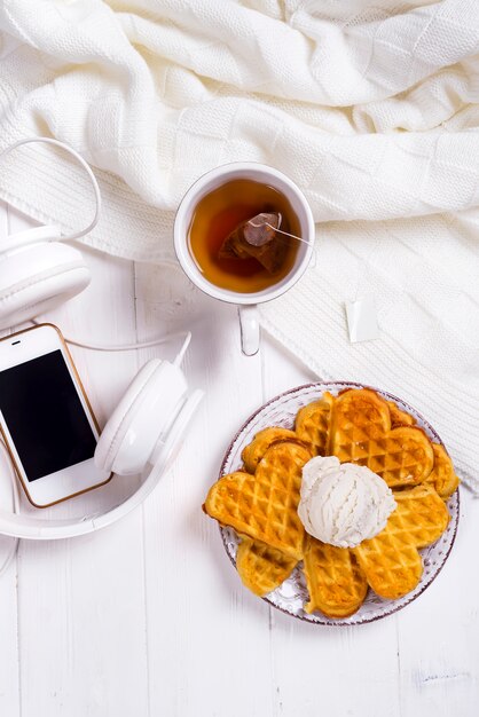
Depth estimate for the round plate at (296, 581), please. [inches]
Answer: 32.6in
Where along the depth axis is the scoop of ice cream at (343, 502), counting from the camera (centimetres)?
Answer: 77.3cm
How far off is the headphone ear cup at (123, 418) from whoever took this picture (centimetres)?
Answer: 79.1cm
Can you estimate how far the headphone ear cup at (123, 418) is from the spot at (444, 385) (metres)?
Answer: 0.235m
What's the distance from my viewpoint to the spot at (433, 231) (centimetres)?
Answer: 85.7cm
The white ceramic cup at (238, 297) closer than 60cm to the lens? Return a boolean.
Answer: false
